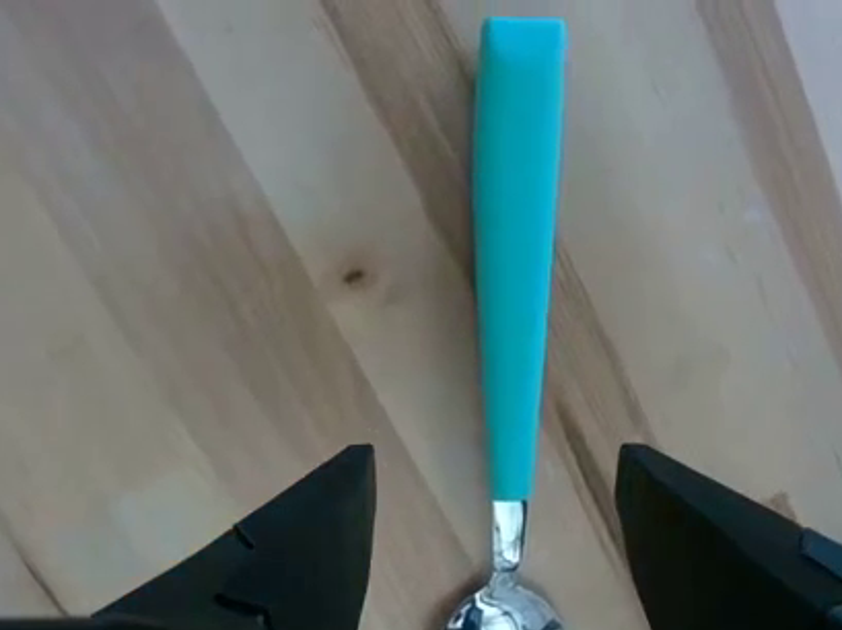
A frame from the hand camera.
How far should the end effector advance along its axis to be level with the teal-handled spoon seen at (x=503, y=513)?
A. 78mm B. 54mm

B. 54mm

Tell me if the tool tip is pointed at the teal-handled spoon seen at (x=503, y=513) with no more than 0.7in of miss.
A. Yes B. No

B. No

